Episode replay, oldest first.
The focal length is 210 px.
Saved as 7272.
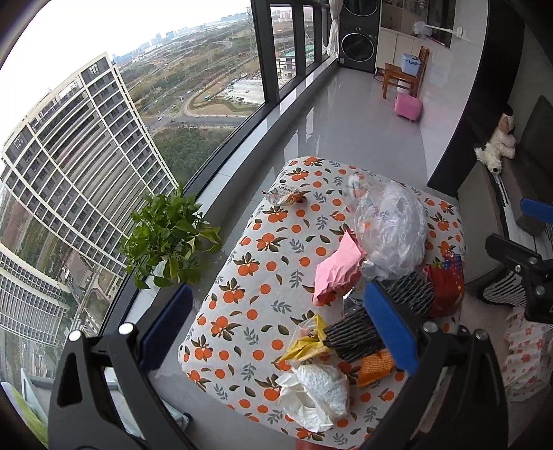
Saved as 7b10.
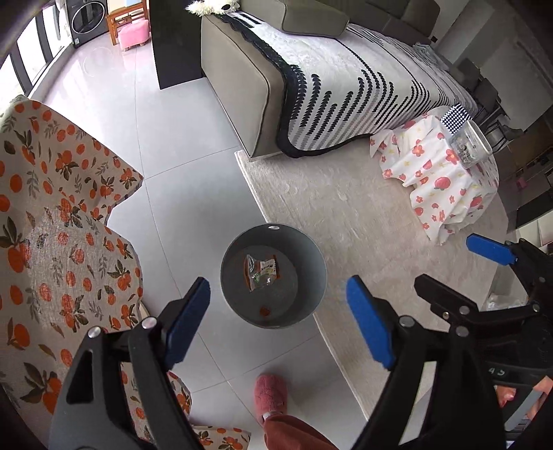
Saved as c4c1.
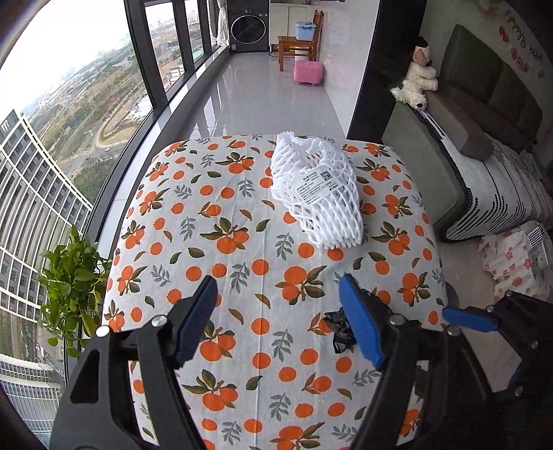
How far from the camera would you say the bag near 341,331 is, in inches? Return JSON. {"answer_in": 8.3}
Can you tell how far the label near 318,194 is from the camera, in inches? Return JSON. {"answer_in": 10.5}
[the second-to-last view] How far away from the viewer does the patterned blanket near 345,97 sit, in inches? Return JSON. {"answer_in": 21.4}
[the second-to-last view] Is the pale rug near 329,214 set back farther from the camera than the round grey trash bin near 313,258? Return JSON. {"answer": true}
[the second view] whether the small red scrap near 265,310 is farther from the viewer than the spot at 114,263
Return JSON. {"answer": true}
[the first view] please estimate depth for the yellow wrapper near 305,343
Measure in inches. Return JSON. {"answer_in": 11.9}
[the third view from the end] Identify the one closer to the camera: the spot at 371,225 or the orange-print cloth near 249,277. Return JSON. {"answer": "spot at 371,225"}
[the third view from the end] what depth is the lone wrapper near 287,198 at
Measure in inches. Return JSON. {"answer_in": 18.6}
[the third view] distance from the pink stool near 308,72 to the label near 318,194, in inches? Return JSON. {"answer_in": 79.8}
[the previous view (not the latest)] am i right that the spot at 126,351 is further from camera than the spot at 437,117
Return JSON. {"answer": false}
